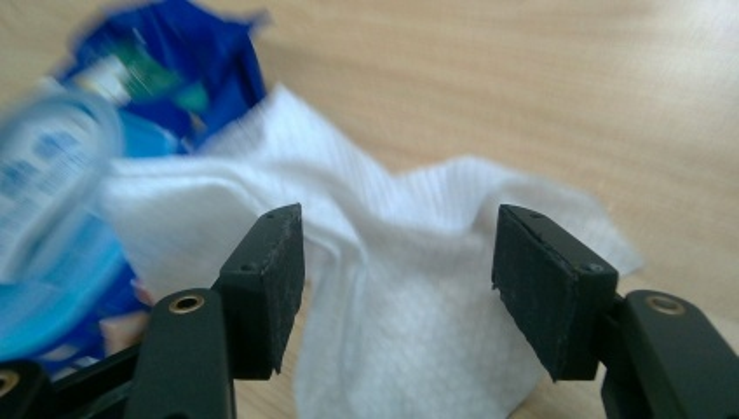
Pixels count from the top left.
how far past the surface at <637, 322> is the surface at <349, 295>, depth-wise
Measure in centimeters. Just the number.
4.5
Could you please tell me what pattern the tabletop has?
A light wood grain
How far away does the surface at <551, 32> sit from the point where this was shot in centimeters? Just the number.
15.8
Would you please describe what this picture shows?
A black two-fingered gripper is positioned over a crumpled white cloth or wipe on a wooden surface, with a blurry blue package at the left.
